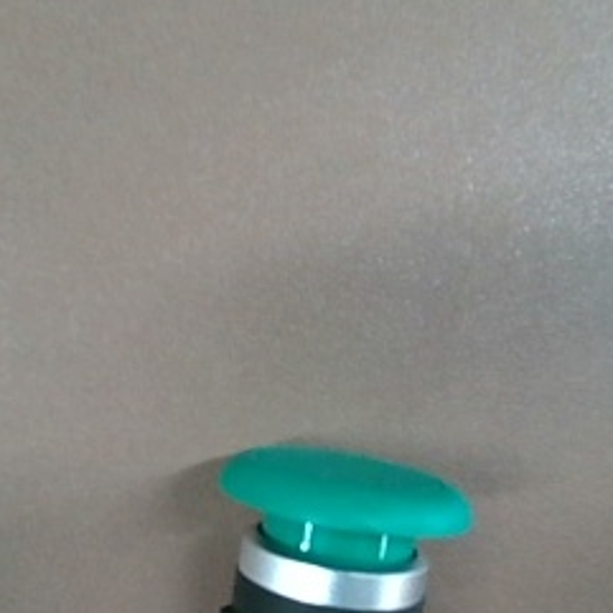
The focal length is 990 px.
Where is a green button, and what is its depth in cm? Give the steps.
Location: (339, 507)
Endpoints: (229, 494), (469, 528)
Size in the image = √((469 − 229)² + (528 − 494)²) = 242 px
Real size ≈ 3.6 cm
Distance from the camera = focal length × real size ÷ size in the image = 990 × 3.6 ÷ 242 = 14.7 cm
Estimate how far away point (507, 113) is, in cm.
16.5
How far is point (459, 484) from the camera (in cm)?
17.2
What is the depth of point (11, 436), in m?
0.161
